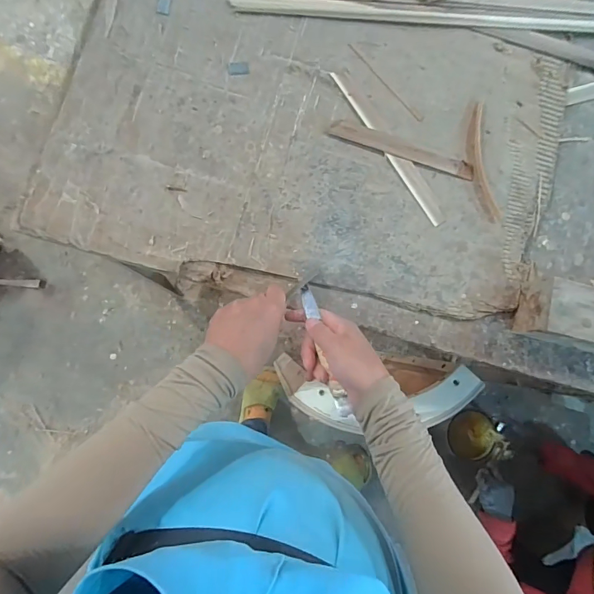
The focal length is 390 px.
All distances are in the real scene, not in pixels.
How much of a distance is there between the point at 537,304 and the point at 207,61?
19.77 inches

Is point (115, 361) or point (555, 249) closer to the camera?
point (555, 249)

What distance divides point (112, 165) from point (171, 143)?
0.07 m

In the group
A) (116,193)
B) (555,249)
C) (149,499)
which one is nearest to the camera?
(149,499)

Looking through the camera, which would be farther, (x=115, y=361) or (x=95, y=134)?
(x=115, y=361)

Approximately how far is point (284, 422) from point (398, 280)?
877 millimetres

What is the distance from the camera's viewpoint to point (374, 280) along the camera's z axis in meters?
0.48

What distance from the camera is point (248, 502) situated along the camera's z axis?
12.43 inches

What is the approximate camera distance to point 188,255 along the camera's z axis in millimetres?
454

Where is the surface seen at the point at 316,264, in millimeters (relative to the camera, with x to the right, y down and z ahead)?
(24, -39, 473)

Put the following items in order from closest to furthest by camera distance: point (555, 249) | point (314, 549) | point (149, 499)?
1. point (314, 549)
2. point (149, 499)
3. point (555, 249)

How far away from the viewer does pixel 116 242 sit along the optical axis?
445 millimetres

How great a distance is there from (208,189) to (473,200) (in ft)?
1.12

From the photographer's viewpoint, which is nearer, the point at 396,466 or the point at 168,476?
the point at 396,466

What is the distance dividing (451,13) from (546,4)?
147 millimetres

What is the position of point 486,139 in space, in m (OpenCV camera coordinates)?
(0.250, -0.208, 0.511)

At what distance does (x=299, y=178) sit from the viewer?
1.580 ft

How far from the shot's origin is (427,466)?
0.32 m

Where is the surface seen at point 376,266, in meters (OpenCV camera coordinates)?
(0.099, -0.038, 0.481)

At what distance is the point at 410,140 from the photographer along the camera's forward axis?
19.74 inches

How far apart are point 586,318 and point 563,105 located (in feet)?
1.00

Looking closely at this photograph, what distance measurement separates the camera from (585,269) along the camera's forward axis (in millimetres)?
513

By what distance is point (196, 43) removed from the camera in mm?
485
